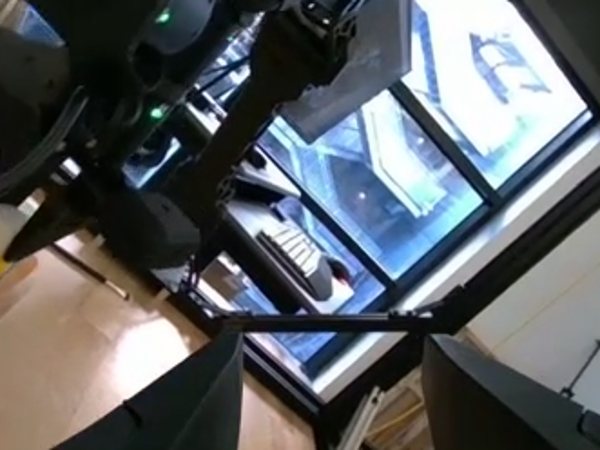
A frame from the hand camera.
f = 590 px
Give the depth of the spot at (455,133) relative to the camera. About 12.3 ft.
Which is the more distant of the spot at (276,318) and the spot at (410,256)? The spot at (410,256).
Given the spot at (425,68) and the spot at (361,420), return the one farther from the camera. The spot at (425,68).
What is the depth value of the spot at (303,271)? About 4.0 ft.
